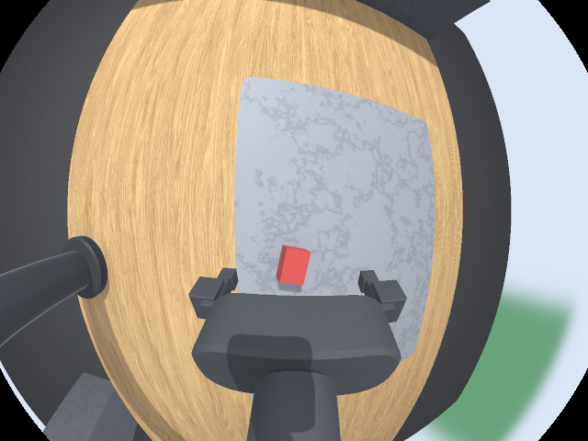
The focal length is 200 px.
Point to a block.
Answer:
(292, 265)

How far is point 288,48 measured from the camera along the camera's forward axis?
25.3 cm

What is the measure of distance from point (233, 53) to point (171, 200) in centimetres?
23.8

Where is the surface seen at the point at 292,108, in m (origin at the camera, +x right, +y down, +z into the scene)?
(-0.002, -0.157, 0.260)

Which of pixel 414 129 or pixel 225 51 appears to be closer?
pixel 225 51

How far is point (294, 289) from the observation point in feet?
0.89

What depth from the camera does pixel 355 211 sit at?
0.29m

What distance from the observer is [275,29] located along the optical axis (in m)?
0.24

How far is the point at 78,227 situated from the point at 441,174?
662 millimetres

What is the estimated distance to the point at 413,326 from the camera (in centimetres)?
34.9

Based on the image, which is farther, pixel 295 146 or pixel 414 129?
pixel 414 129

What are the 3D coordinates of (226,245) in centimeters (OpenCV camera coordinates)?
(-8.4, 3.1, 24.4)

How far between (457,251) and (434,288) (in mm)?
117

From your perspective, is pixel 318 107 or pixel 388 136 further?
pixel 388 136

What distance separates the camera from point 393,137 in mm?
311

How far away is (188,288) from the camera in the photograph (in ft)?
0.76

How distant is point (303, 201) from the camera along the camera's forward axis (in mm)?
269

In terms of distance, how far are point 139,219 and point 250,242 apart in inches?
5.99
